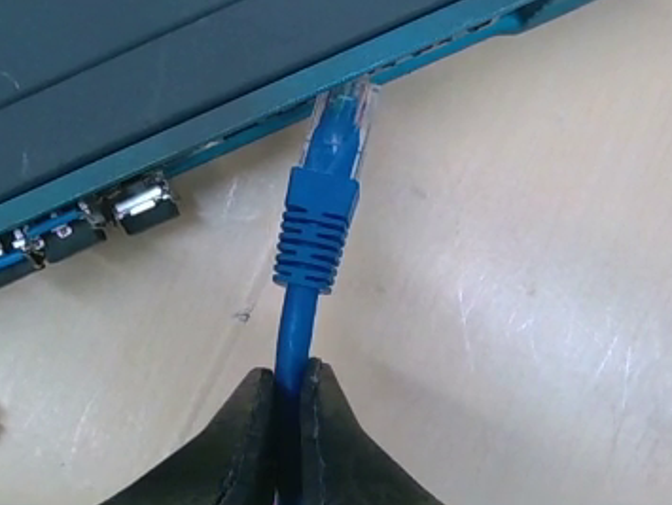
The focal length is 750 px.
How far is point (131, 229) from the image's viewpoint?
16.5 centimetres

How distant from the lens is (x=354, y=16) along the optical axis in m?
0.140

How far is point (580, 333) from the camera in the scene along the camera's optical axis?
18.8 centimetres

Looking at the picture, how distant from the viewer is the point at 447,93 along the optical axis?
0.185m

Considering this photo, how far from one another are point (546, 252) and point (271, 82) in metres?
0.085

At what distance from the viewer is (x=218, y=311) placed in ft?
0.605

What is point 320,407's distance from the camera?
115 millimetres

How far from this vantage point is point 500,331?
187 mm

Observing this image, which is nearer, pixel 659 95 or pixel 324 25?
pixel 324 25

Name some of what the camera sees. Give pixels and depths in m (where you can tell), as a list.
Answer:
- blue cable (298, 322)
- ports (70, 227): 0.151 m

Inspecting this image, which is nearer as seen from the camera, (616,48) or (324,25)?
(324,25)

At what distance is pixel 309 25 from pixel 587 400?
11.5 centimetres

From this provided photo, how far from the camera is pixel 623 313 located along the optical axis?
188 mm

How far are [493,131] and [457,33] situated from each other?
0.047m

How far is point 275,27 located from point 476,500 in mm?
124

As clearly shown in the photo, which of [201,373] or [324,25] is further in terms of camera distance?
[201,373]

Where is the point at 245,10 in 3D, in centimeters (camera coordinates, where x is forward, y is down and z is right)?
(14.0, -4.5, -1.7)

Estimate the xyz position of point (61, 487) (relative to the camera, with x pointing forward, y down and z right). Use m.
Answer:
(0.184, 0.059, -0.069)
